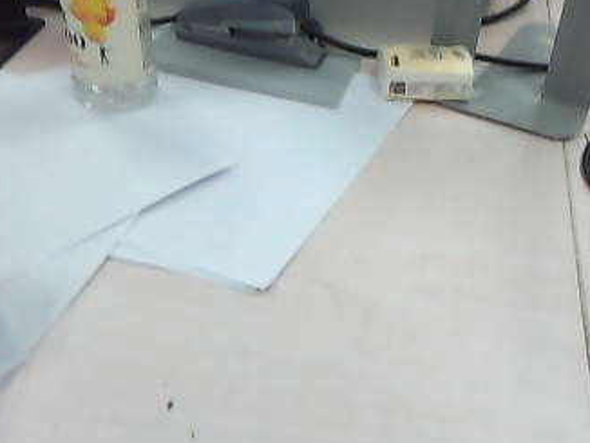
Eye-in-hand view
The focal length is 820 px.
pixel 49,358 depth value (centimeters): 46.1
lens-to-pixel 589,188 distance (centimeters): 61.3
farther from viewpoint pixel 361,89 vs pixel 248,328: pixel 361,89
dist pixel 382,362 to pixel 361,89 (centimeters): 32.1
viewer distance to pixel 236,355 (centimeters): 46.7
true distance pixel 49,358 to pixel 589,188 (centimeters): 40.1
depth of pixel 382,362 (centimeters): 46.6
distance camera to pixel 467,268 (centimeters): 53.4
